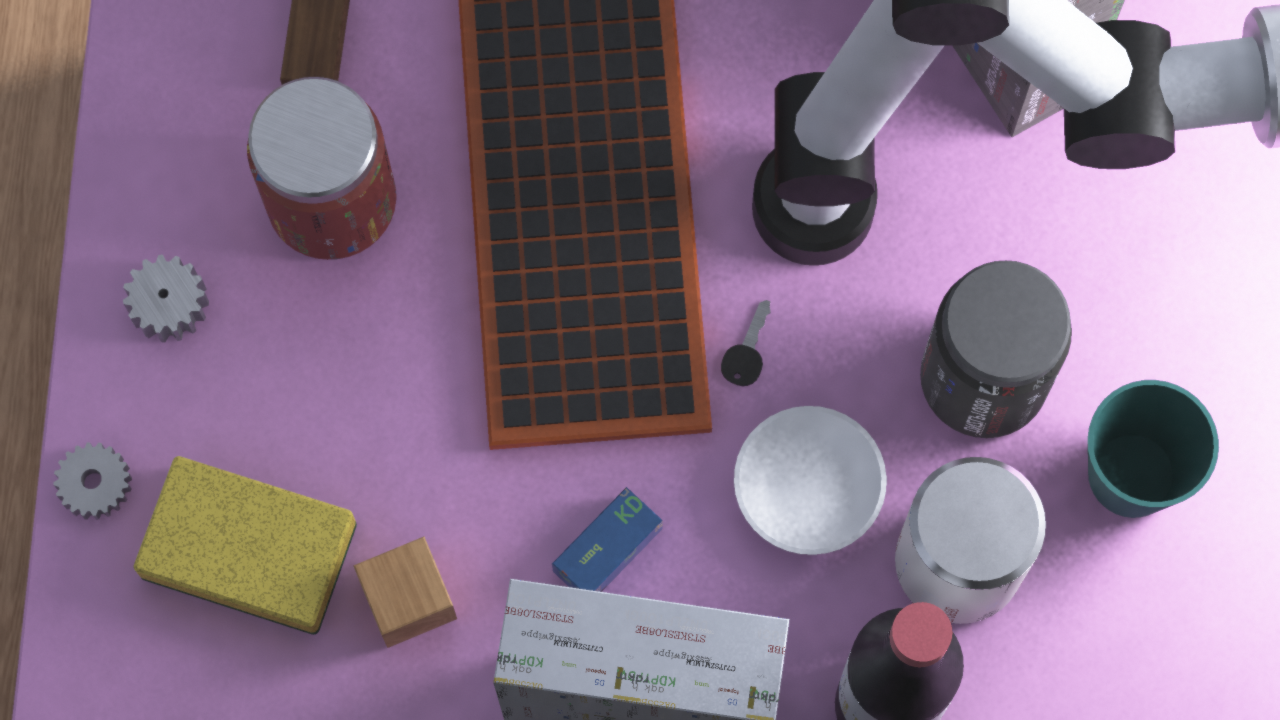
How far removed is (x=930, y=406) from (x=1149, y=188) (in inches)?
7.57

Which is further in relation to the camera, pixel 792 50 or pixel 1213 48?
pixel 792 50

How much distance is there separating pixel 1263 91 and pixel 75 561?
28.63 inches

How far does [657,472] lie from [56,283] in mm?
1101

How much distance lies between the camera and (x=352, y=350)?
5.952 ft

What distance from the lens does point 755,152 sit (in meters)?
1.847

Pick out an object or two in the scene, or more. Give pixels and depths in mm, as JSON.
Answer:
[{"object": "bottle", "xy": [901, 667], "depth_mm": 1563}, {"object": "cup", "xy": [1150, 448], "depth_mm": 1794}]

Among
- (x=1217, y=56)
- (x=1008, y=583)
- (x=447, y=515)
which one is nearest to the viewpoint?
(x=1217, y=56)

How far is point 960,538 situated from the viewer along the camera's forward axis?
1.671 meters

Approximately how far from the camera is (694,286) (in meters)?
1.810

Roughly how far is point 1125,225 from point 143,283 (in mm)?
582

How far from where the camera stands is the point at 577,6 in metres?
1.853

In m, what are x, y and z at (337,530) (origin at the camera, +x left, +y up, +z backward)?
(0.173, -0.097, -1.757)

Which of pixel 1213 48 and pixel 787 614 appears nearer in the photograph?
pixel 1213 48

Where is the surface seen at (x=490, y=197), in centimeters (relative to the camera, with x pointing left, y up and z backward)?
(8.8, 9.6, -182.1)

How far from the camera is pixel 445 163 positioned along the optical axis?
1845mm

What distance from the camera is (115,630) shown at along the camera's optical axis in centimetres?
177.0

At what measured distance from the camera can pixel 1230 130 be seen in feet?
6.069
